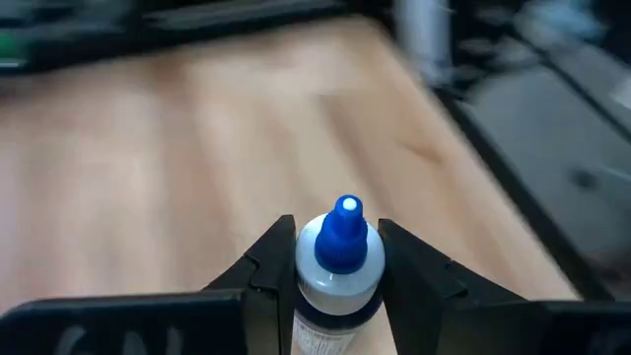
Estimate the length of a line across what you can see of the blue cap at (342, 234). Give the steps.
Actual size: about 1.3 cm
Edges: (317, 234), (367, 234)
Size in the image = 367 - 317 = 50 px
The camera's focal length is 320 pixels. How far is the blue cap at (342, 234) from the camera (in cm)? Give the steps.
Depth = focal length * actual size / size in the image = 320 * 1.3 / 50 = 8.3 cm
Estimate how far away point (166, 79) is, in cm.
25.9
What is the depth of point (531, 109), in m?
1.30
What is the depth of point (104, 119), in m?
0.23
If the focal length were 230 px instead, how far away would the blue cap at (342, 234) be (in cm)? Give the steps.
Depth = focal length * actual size / size in the image = 230 * 1.3 / 50 = 6.0 cm
